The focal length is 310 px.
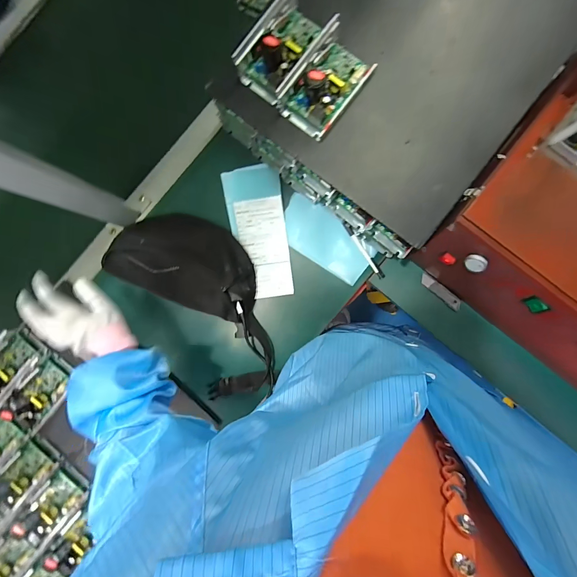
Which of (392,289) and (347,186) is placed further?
(392,289)

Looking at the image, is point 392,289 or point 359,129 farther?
point 392,289

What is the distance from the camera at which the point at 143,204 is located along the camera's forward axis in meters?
0.59

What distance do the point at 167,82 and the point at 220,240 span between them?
0.31 metres

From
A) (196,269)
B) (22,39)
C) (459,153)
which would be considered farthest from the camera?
(22,39)

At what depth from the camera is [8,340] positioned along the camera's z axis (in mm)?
589

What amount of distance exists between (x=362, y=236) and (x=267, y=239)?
173mm

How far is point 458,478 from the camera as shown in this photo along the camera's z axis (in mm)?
210

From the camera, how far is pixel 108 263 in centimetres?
57.2

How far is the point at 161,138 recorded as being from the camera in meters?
0.57

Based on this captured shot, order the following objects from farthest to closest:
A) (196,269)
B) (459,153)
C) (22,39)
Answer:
(22,39)
(196,269)
(459,153)

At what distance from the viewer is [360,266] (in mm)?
543

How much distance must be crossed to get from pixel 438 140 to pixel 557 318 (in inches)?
11.40

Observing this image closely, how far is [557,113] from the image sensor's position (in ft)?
1.18

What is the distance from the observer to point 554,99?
37.6 cm

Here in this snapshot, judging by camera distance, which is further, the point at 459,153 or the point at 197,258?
the point at 197,258

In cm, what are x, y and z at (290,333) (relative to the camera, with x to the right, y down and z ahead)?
(0.4, 8.0, 56.8)

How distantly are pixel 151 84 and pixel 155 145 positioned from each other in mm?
98

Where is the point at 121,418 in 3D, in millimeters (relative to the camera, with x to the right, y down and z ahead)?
(-202, 157, 391)

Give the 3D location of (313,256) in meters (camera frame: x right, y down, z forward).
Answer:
(0.047, -0.059, 0.548)

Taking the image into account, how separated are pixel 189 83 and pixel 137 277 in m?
0.38

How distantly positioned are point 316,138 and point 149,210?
354mm

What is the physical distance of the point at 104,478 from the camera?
0.35 metres
